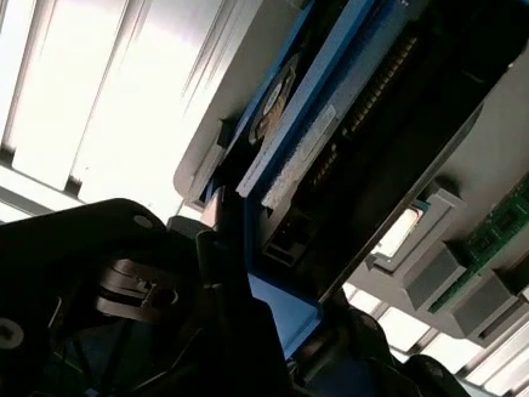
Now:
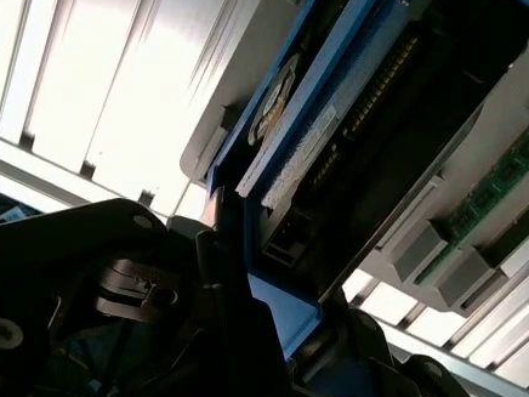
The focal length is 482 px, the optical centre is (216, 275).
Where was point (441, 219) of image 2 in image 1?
[458, 241]
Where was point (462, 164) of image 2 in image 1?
[483, 182]
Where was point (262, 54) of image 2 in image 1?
[264, 61]
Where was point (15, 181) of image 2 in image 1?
out of view
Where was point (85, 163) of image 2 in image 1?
[70, 179]
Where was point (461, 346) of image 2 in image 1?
[476, 373]
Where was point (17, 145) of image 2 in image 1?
out of view
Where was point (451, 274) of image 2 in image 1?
[468, 300]
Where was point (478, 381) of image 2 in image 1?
out of view
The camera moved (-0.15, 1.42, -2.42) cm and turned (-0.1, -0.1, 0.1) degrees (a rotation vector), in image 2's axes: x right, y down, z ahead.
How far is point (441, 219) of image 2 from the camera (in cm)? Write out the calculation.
In image 1: (458, 241)
Lens distortion: small
Corrected for the turn = (458, 241) rotated by (0.1, 0.1, -0.1) degrees = (459, 240)
Parallax in y = 240 − 219 = 21 px
Pixels from centre = 240 − 275 = -35 px
Depth = (focal length × move down − pixels from centre × move ahead) ÷ parallax = (482 × 1.42 − (-35) × (-2.42)) ÷ 21 = (684.44 − 84.7) ÷ 21 = 599.74 ÷ 21 = 28.6 cm
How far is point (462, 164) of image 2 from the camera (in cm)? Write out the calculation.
In image 1: (483, 182)
Lens distortion: small
Corrected for the turn = (483, 182) rotated by (0.1, 0.1, -0.1) degrees = (484, 181)
Parallax in x = 484 − 462 = 22 px
Pixels from centre = 484 − 216 = 268 px
Depth = (focal length × move right − pixels from centre × move ahead) ÷ parallax = (482 × (-0.15) − 268 × (-2.42)) ÷ 22 = (-72.3 − (-648.56)) ÷ 22 = 576.26 ÷ 22 = 26.2 cm
